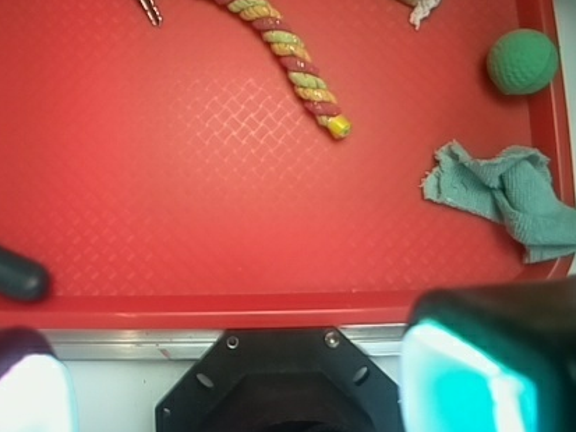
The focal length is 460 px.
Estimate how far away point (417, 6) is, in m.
0.306
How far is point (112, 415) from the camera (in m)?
0.287
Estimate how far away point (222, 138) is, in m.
0.300
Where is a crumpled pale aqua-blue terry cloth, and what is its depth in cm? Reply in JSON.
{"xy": [522, 201], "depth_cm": 27.6}
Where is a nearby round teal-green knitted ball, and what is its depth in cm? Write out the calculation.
Location: (522, 62)
Edges: (486, 62), (558, 62)
Size in pixels = 558 − 486 = 72 px
Actual size ≈ 4.2 cm
Depth = focal length × actual size ÷ size in pixels = 460 × 4.2 ÷ 72 = 26.8 cm
